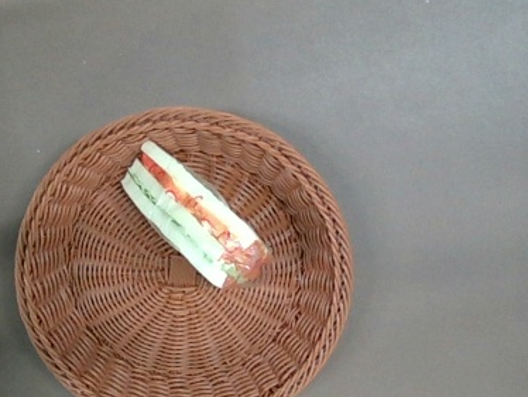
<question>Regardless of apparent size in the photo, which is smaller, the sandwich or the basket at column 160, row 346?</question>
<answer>The sandwich</answer>
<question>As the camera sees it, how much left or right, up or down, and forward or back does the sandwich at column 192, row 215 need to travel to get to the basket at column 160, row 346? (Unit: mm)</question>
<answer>Left by 34 mm, down by 119 mm, forward by 113 mm</answer>
